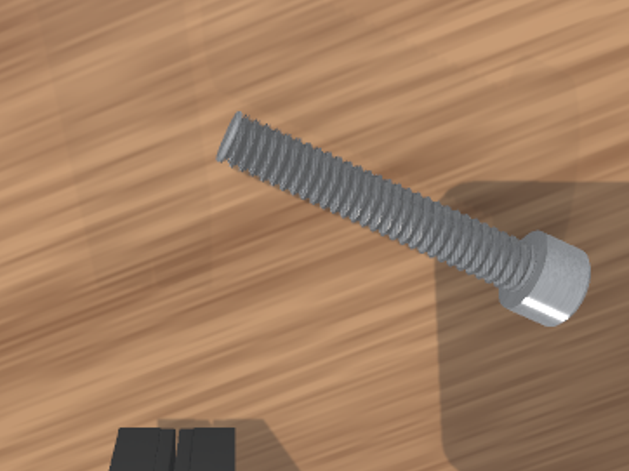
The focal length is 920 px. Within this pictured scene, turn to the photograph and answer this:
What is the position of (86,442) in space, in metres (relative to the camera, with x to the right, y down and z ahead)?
(-0.037, 0.034, 0.148)

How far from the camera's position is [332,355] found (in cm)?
14.6

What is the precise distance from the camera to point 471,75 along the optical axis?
0.132m

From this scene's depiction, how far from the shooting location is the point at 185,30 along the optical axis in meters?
0.127

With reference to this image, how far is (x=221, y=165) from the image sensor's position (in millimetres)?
134

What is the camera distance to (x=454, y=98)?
0.133m

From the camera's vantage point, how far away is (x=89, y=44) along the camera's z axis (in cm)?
12.6

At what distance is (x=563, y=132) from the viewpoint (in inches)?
5.34

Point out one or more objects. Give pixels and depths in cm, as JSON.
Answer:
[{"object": "bolt", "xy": [515, 266], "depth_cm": 13.1}]

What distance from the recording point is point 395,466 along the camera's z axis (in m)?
0.154
